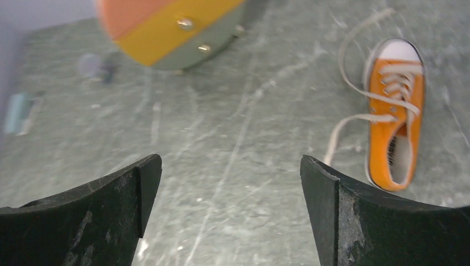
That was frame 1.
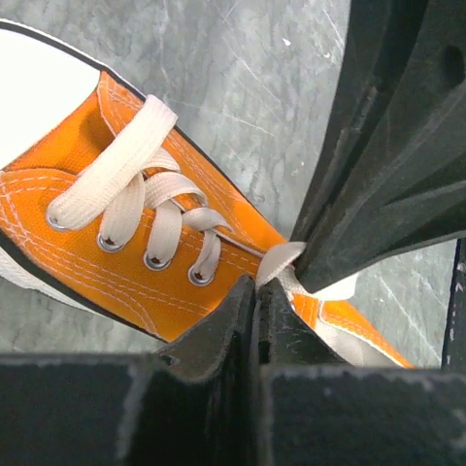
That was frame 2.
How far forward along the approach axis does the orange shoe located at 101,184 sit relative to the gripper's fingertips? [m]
0.011 m.
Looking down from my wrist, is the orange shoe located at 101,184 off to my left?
Yes
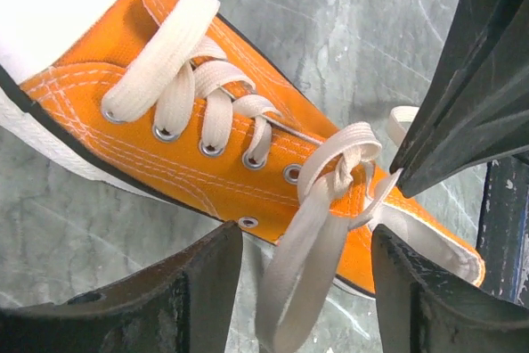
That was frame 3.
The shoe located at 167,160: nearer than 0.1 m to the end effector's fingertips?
Yes
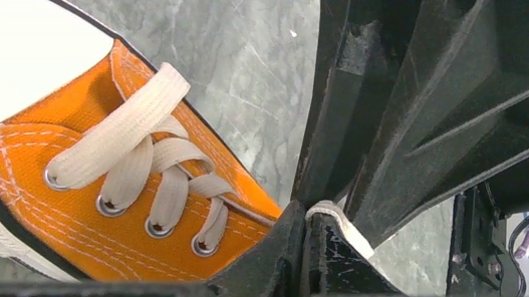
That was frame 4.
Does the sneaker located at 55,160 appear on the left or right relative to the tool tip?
The sneaker located at 55,160? left.
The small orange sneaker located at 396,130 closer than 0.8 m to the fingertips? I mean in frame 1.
Yes
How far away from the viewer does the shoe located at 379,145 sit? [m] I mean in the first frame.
It's roughly 0.349 m from the lens.
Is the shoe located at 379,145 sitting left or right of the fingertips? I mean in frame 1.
The shoe located at 379,145? right.
